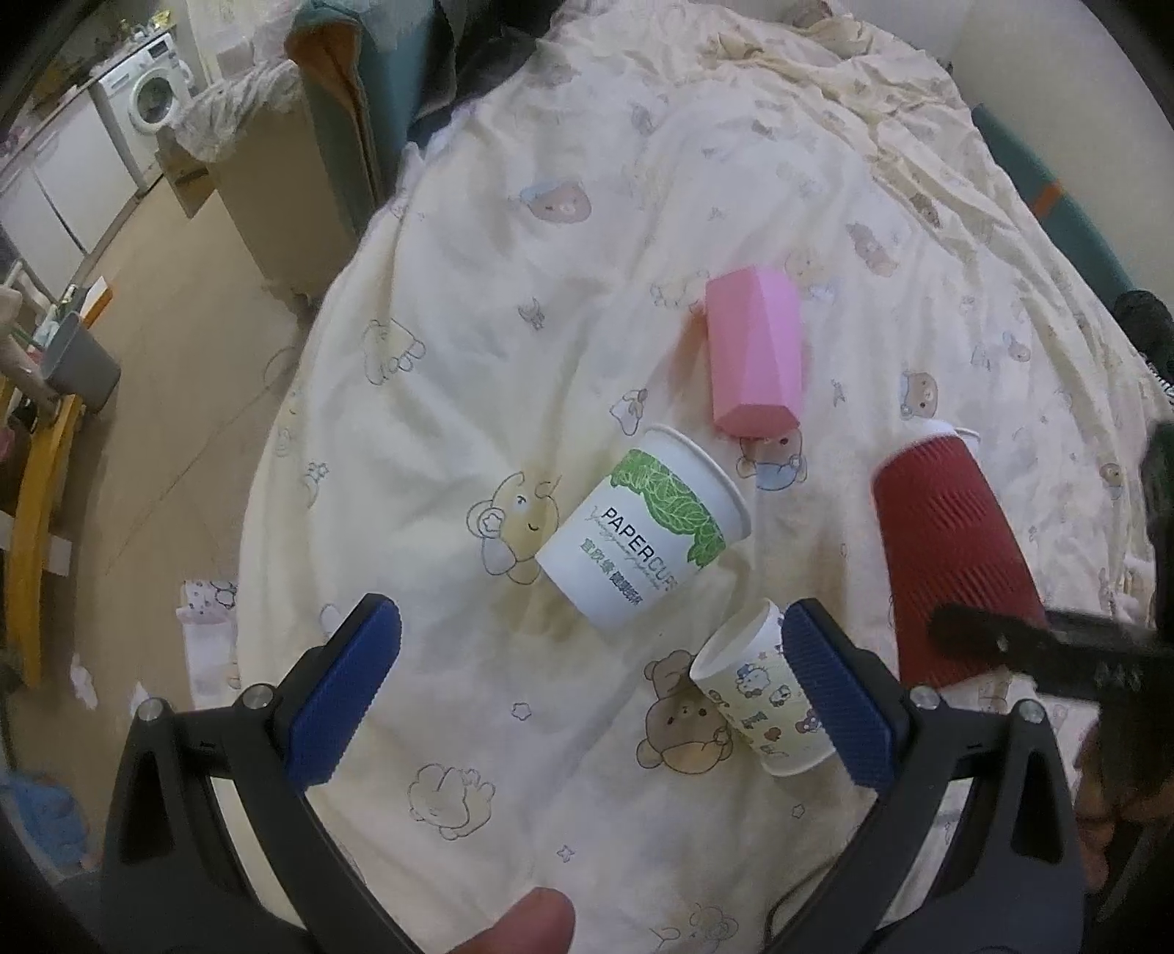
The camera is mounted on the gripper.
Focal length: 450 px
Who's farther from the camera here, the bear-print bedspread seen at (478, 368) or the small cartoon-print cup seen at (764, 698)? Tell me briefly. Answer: It would be the bear-print bedspread.
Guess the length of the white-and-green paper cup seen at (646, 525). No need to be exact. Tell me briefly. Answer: Roughly 8 centimeters at its longest.
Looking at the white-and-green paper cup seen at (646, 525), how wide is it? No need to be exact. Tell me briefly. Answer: It's about 6 centimeters across.
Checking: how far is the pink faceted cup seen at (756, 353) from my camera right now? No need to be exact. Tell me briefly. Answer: Approximately 24 centimeters.
